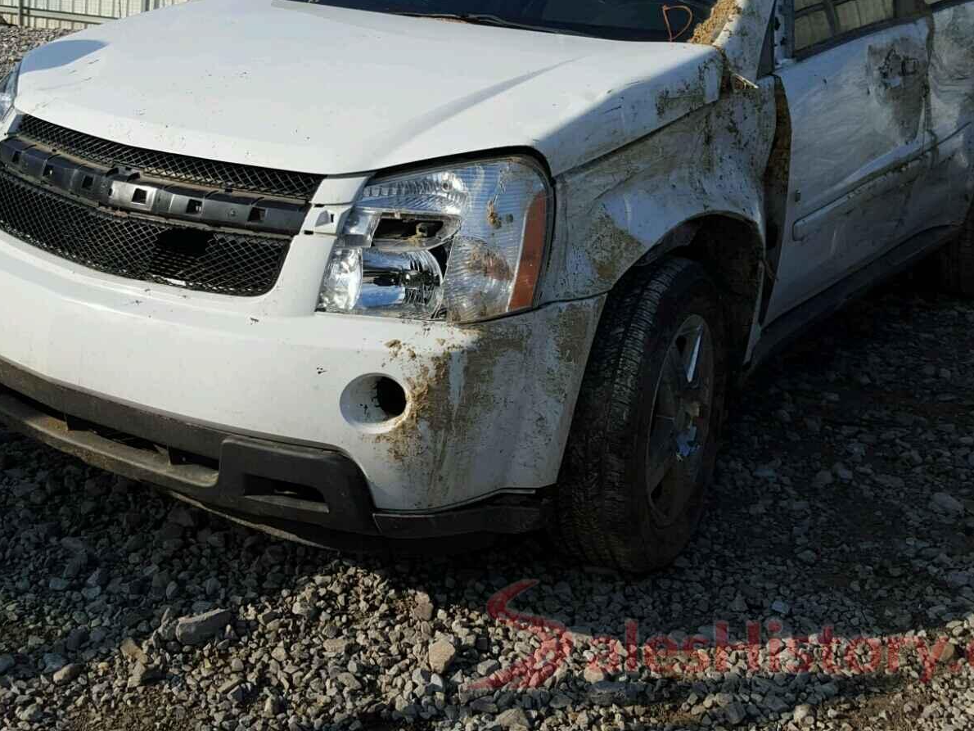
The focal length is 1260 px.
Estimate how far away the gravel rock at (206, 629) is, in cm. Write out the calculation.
Edge pixels: (174, 634), (232, 618)
Actual size ≈ 13.6 cm
Size in pixels = √((232 - 174)² + (634 - 618)²) = 60 px
Distance = focal length × actual size / size in pixels = 1260 × 13.6 / 60 = 285.6 cm
